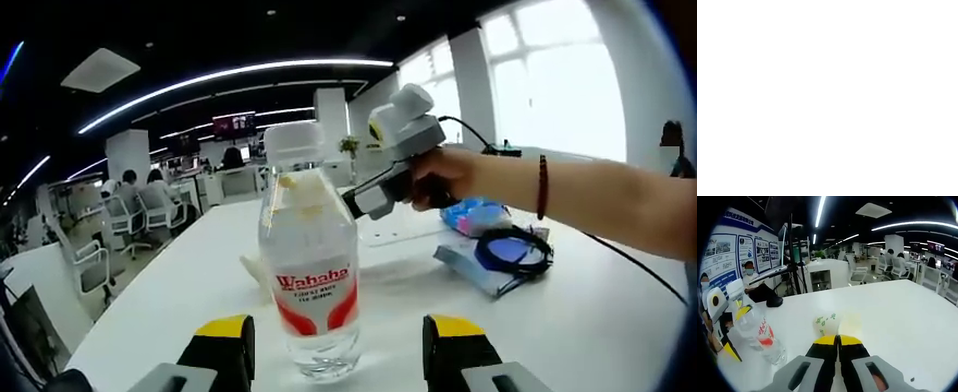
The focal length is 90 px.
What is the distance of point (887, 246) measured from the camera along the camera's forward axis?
3.615m

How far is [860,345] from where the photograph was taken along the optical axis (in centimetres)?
8.1

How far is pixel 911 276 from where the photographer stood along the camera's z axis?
2222 millimetres

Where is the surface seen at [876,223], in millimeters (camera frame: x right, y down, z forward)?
(2277, -3459, 2951)

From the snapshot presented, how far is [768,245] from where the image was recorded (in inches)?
95.19

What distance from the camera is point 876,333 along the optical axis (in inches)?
7.37

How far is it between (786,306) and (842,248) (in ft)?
17.142

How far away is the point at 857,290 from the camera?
1.424ft

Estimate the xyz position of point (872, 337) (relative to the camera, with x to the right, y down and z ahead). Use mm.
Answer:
(105, 104, 179)

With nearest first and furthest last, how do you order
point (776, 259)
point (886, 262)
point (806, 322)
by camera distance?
point (806, 322) → point (886, 262) → point (776, 259)

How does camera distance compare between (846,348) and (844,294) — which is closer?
(846,348)

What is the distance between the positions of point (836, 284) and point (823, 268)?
1.525 ft

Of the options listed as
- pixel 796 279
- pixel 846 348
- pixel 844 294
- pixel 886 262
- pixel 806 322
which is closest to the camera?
pixel 846 348

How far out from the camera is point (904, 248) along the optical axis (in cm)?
298.4

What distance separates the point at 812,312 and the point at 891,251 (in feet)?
11.713

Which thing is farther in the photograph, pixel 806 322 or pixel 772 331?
pixel 806 322

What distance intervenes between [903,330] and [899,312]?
8.8cm

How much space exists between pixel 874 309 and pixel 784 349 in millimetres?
292

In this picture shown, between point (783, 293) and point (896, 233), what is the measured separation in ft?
19.387

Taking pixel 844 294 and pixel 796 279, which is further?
pixel 796 279

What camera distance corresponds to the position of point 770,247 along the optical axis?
8.633 ft

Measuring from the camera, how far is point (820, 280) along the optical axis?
2258mm

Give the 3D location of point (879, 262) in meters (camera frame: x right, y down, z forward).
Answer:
(1.946, -1.212, 2.892)
